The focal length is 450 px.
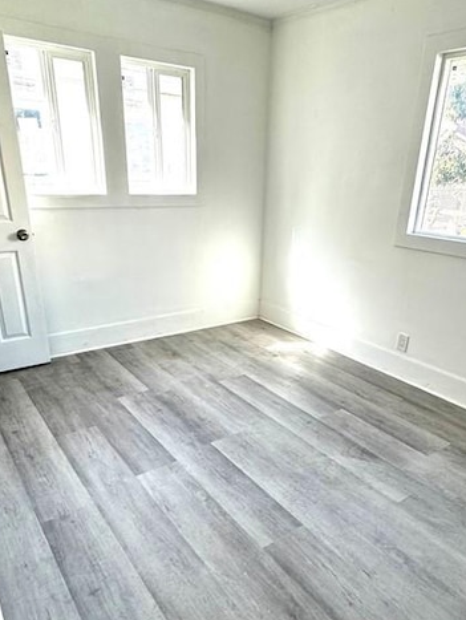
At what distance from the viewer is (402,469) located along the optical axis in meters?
2.23

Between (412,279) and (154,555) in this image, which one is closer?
(154,555)

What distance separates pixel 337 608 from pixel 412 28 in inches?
127

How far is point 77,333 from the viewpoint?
3.58 metres

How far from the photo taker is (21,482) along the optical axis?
6.85 ft

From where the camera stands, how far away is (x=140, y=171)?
371cm

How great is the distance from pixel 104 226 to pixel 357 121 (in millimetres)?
1988

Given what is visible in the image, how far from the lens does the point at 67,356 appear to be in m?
3.53

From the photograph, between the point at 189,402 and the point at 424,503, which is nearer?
the point at 424,503

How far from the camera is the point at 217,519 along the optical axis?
1.86 meters

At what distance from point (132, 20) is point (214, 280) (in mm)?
1960

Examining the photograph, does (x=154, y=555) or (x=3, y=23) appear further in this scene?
(x=3, y=23)

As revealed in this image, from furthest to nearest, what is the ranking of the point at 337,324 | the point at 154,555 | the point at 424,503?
the point at 337,324 > the point at 424,503 > the point at 154,555

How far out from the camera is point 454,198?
293 centimetres

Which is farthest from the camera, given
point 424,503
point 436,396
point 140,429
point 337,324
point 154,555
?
point 337,324

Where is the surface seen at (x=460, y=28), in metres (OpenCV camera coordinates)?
(1.29, -1.56, 2.75)

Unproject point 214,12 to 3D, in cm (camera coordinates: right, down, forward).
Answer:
(-13, -216, 368)

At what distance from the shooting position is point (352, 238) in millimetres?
3529

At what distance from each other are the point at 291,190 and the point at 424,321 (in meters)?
1.65

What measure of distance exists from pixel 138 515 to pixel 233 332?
2.40 metres

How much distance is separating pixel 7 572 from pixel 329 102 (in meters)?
3.55

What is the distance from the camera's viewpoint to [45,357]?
3.39 m

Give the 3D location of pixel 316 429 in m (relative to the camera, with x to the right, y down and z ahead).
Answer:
(0.49, 0.72, 2.57)
